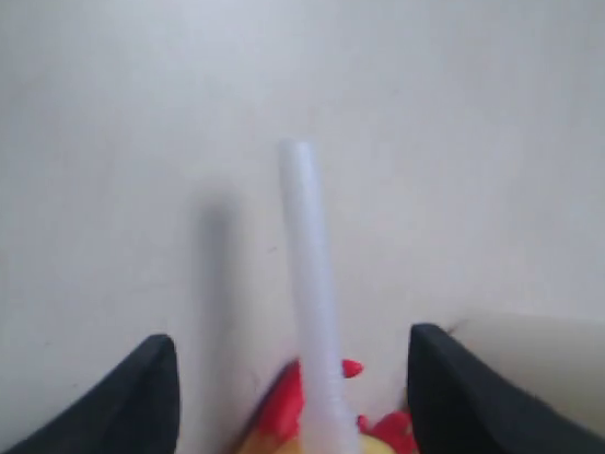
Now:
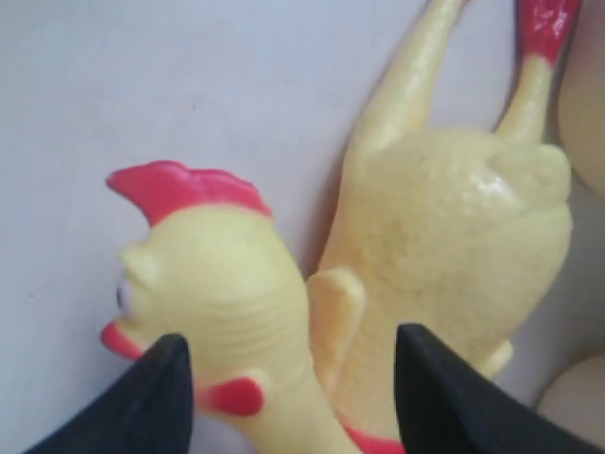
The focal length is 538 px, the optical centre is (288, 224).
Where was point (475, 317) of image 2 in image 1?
out of view
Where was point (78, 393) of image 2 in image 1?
out of view
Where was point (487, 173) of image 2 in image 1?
out of view
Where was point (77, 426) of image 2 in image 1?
on the gripper
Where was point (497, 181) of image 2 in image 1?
out of view
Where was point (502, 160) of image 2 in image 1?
out of view
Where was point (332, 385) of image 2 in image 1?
out of view
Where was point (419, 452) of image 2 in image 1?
on the gripper
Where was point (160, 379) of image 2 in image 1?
on the gripper
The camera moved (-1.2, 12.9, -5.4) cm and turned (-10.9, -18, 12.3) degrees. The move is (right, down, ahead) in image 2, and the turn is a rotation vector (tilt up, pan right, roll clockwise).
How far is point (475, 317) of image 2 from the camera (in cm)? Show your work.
Match in image 1: out of view, so can't triangulate
Estimated depth ≈ 17.6 cm
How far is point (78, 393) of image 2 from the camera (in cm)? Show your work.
Match in image 1: out of view, so can't triangulate
Estimated depth ≈ 20.5 cm
